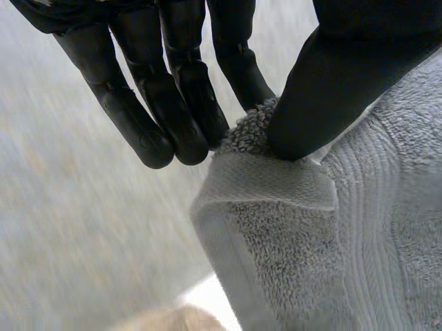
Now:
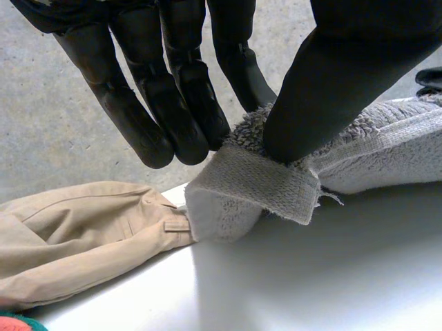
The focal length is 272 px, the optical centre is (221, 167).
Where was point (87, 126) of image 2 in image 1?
[123, 244]
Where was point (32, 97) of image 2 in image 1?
[76, 231]
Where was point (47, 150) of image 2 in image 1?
[92, 273]
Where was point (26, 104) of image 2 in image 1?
[71, 238]
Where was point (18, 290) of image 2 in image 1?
out of view
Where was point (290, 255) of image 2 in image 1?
out of view
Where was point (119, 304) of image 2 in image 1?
out of view
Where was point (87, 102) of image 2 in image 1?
[121, 223]
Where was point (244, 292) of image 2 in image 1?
out of view
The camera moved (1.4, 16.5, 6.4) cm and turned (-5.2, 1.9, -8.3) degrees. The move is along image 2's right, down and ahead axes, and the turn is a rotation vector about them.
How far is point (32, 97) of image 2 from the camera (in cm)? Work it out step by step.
Match in image 1: (76, 231)
Lens distortion: small
With the camera's turn undone = (76, 231) rotated by (5.2, -1.9, 8.3) degrees = (60, 184)
Shift in y = 184 - 97 = 87 px
Pixels from centre = 184 - 167 = 17 px
Depth = (focal length · move down - pixels from centre · move ahead) / shift = (272 · 16.5 - 17 · 6.4) / 87 = (4488 - 108.8) / 87 = 4379.2 / 87 = 50.3 cm
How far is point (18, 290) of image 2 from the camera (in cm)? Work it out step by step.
Match in image 1: out of view, so can't triangulate
Depth by eye ≈ 24.1 cm
